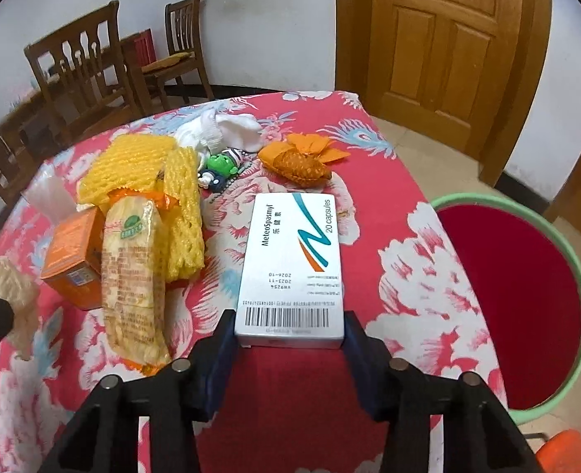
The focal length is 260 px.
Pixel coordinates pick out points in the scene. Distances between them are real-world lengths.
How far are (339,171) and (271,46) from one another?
4.847ft

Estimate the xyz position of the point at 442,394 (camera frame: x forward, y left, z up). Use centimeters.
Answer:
(6.1, -5.1, -5.1)

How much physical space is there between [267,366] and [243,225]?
0.094 m

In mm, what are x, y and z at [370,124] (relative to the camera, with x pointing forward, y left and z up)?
(259, -91, 128)

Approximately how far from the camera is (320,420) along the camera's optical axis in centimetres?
9.5

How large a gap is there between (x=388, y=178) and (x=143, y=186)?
0.183 meters

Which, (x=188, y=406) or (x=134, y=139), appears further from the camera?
(x=134, y=139)

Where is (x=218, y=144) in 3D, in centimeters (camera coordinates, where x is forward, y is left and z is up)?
(20.0, 6.0, 7.9)

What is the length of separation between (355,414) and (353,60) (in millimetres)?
1414

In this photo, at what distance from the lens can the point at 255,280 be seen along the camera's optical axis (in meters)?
0.120

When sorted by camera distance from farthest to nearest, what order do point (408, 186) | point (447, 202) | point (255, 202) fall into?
point (447, 202)
point (408, 186)
point (255, 202)

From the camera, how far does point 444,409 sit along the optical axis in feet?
0.190

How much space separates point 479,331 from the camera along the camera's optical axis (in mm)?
113

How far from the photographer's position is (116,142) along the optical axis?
0.525 feet

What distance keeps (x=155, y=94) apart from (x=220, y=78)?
0.518 meters

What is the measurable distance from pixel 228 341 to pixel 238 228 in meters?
0.087

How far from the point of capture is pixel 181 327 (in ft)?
0.414

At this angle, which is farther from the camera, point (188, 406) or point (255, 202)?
point (255, 202)

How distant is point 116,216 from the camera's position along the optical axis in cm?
11.3

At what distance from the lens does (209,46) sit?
4.485 feet

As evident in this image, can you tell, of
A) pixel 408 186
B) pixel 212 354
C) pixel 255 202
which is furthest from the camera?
pixel 408 186

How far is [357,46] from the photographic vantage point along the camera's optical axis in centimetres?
101.1

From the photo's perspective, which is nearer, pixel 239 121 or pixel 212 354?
pixel 212 354
